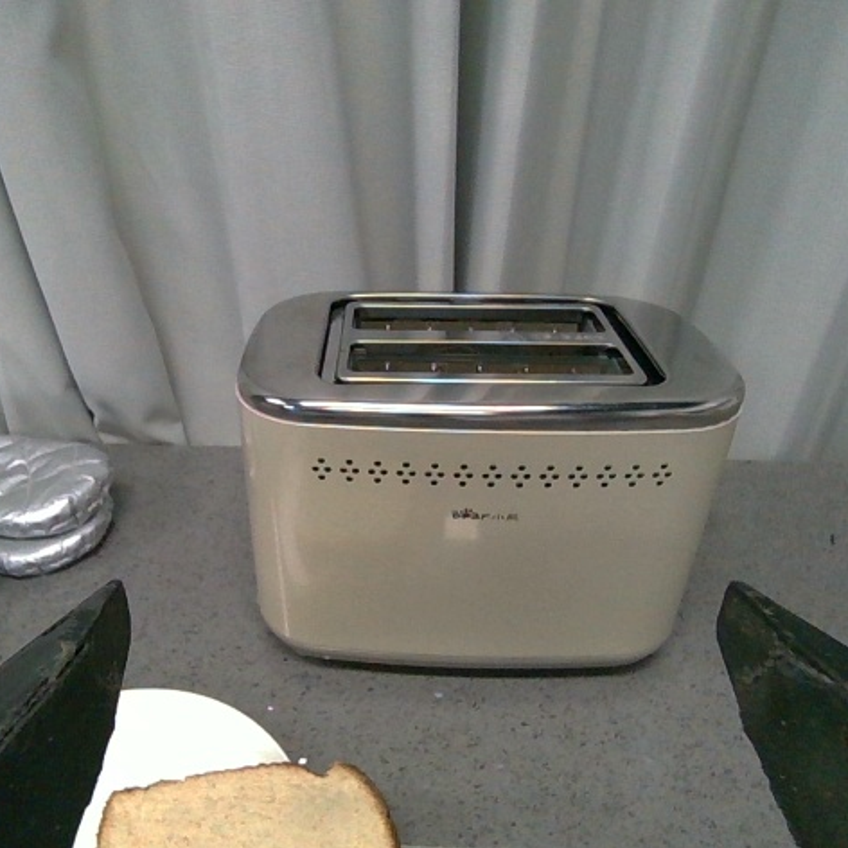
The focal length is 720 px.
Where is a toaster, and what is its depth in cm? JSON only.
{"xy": [484, 487], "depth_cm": 33.9}
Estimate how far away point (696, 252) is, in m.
0.580
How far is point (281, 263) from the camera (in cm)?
53.6
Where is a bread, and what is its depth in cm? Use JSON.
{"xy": [247, 818], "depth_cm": 31.3}
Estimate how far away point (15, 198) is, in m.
0.506
